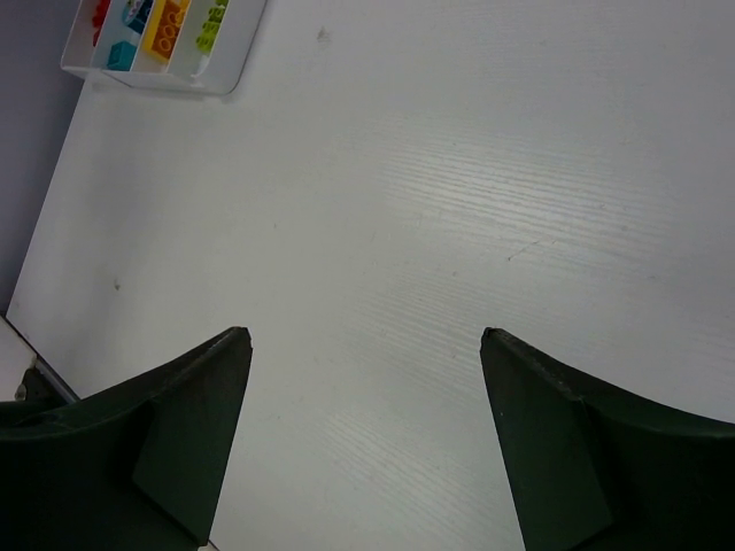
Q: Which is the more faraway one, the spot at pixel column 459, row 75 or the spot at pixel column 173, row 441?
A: spot at pixel column 459, row 75
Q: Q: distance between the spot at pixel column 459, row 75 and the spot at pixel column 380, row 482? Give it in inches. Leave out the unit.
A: 11.0
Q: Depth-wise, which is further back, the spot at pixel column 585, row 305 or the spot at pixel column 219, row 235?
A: spot at pixel column 219, row 235
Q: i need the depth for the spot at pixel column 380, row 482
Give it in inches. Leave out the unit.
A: 11.5
